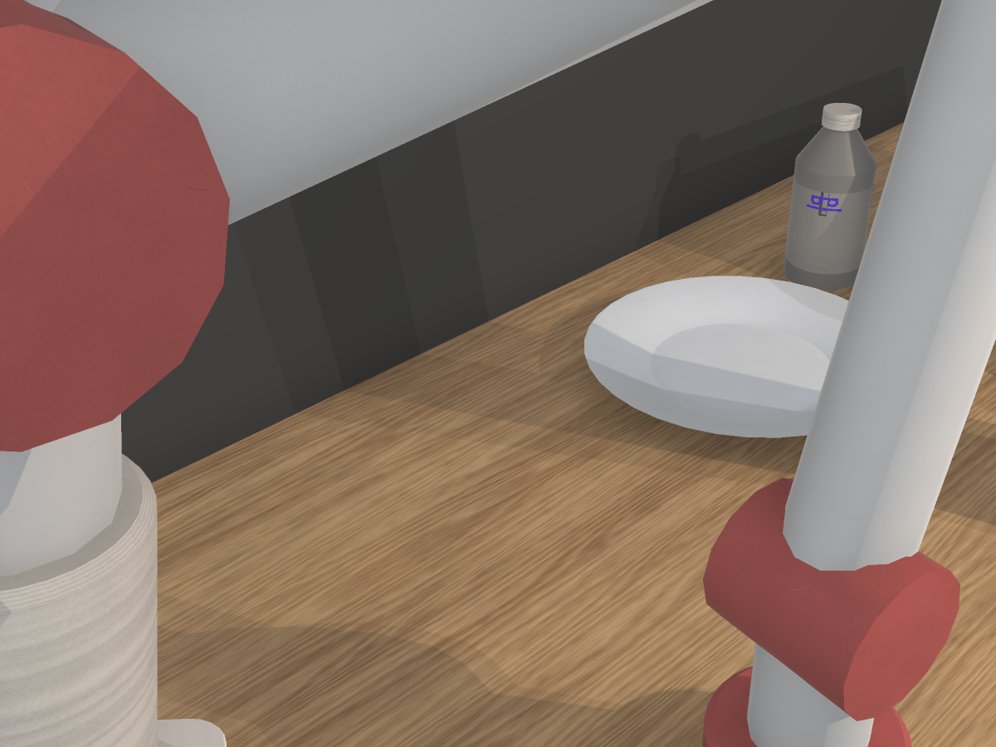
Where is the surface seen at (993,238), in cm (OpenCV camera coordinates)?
(17.4, -4.8, 41.6)

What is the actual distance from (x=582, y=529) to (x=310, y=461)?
197 millimetres

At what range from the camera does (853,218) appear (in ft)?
3.154

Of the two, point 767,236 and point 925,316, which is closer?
point 925,316

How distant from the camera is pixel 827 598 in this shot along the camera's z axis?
46.8 centimetres

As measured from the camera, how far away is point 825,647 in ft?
1.529

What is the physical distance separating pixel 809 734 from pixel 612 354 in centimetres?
41.2

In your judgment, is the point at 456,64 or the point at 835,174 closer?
the point at 456,64

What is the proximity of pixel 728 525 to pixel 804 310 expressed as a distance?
0.468 meters

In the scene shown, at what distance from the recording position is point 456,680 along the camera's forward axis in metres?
0.628

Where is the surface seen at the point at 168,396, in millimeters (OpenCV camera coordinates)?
(-215, 15, 771)

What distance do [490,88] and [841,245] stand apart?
772mm

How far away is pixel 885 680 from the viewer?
18.98 inches

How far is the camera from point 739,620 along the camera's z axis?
1.661 ft

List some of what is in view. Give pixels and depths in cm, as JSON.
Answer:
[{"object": "plate", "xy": [720, 353], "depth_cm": 90.2}]

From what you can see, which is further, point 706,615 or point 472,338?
point 472,338

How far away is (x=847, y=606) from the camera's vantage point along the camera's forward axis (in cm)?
46.2

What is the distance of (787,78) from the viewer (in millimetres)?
1137
